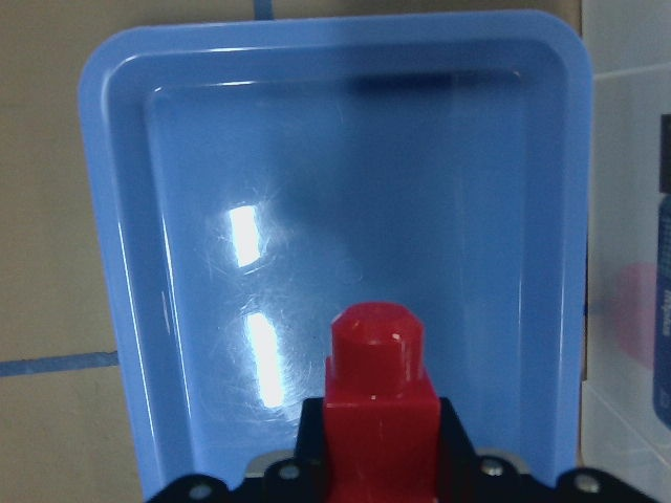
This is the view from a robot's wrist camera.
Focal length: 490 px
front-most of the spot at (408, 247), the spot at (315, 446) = the spot at (315, 446)
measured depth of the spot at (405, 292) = 301 millimetres
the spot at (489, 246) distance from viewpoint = 298 millimetres
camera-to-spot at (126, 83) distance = 249 millimetres
